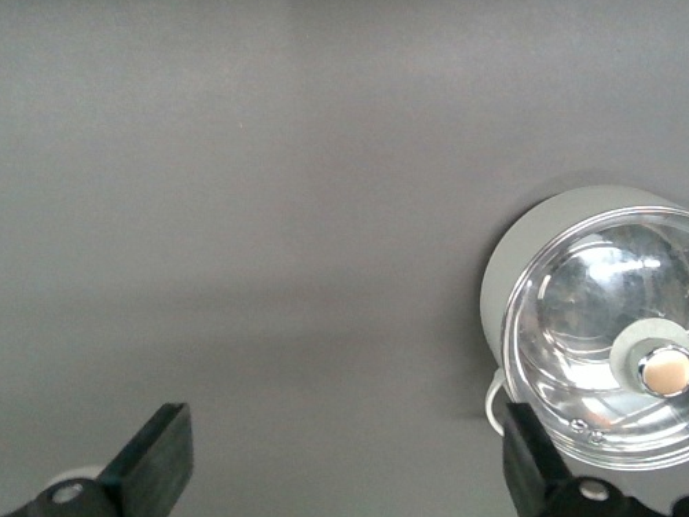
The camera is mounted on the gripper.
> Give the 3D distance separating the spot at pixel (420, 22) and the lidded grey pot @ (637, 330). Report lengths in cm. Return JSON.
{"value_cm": 36.1}
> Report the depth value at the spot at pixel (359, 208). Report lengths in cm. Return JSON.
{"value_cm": 59.0}
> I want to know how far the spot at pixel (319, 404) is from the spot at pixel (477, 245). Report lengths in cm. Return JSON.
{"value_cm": 27.1}
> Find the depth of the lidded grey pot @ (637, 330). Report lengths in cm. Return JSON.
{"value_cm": 42.6}
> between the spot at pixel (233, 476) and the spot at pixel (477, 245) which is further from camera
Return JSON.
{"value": "spot at pixel (233, 476)"}
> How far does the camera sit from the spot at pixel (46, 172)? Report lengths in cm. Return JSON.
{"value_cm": 61.6}
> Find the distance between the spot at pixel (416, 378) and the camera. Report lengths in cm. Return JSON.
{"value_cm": 63.6}
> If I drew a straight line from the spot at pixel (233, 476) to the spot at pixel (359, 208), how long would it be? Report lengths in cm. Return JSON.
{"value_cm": 38.2}
